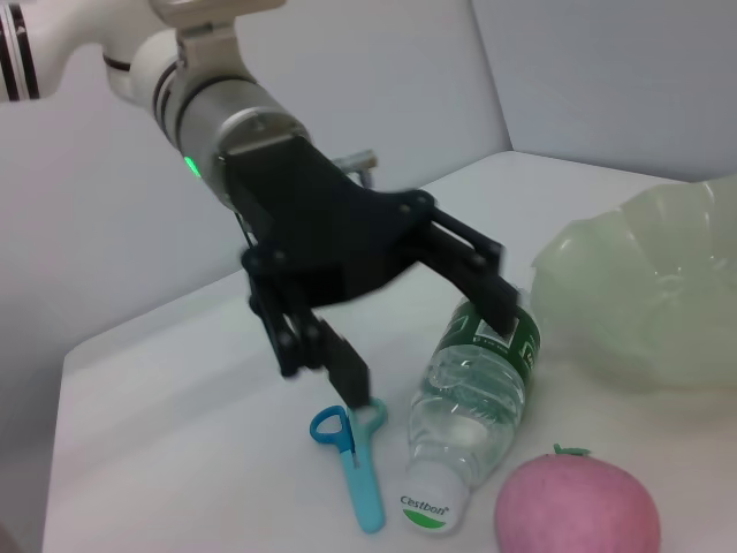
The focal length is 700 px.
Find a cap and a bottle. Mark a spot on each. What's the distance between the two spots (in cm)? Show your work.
Cap: at (433, 498), depth ≈ 32.7 cm
Bottle: at (469, 398), depth ≈ 36.9 cm
Difference across the image ≈ 4.5 cm
Depth difference = 36.9 - 32.7 = 4.2 cm
Total distance = sqrt(difference across the image^2 + depth difference^2) = sqrt(4.5^2 + 4.2^2) = 6.2 cm
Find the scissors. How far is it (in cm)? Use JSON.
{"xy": [351, 440], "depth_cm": 43.9}
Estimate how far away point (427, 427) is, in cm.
36.0
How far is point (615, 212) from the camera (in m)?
0.500
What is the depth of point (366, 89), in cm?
82.6
